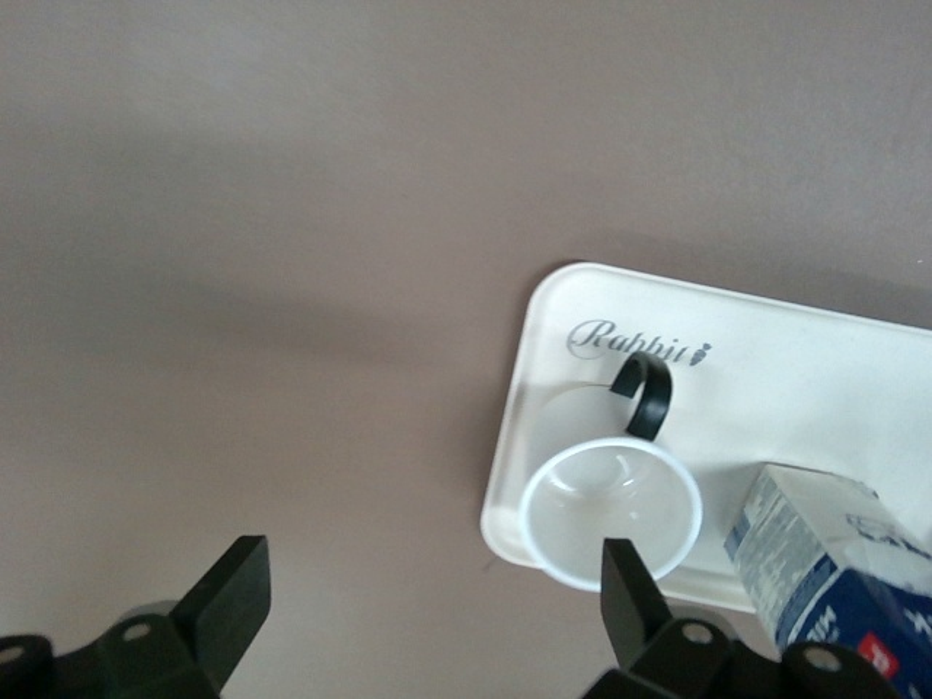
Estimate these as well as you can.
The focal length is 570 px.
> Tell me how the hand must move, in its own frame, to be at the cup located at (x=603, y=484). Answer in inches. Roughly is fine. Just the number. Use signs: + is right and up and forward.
[4, -2, 9]
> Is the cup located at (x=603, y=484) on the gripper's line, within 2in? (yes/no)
No
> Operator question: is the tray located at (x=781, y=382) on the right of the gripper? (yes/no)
Yes
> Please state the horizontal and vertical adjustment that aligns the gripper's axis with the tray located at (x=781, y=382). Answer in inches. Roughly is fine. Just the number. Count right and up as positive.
[8, 1]
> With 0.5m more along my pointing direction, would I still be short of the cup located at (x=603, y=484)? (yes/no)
No
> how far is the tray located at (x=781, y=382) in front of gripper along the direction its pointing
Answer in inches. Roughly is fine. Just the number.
8
